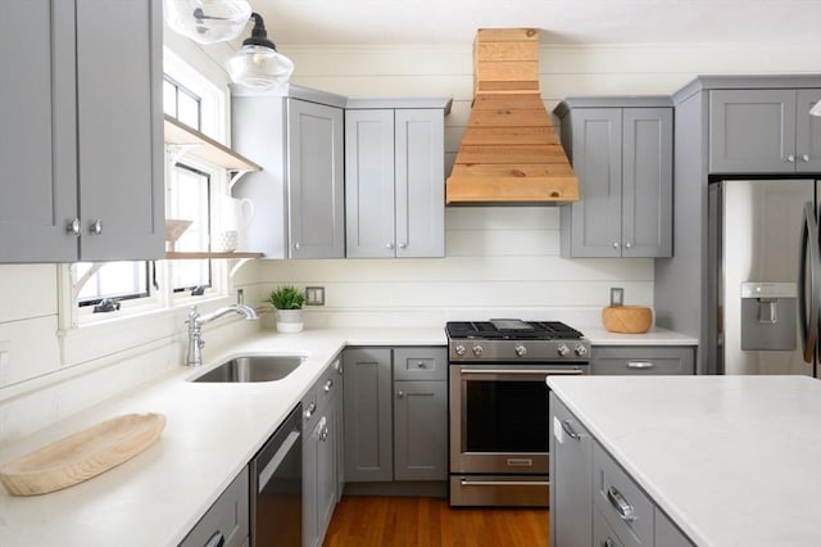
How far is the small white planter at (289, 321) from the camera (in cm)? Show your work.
Opposite edges: (276, 322), (304, 322)
Actual size ≈ 17.6 cm
Size in pixels = 304 - 276 = 28 px
Focal length ≈ 520 px
Depth = focal length · actual size / size in pixels = 520 · 17.6 / 28 = 326.9 cm
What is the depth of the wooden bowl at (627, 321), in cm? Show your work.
Opposite edges: (602, 319), (653, 319)
Actual size ≈ 31.0 cm
Size in pixels = 653 - 602 = 51 px
Depth = focal length · actual size / size in pixels = 520 · 31.0 / 51 = 316.1 cm
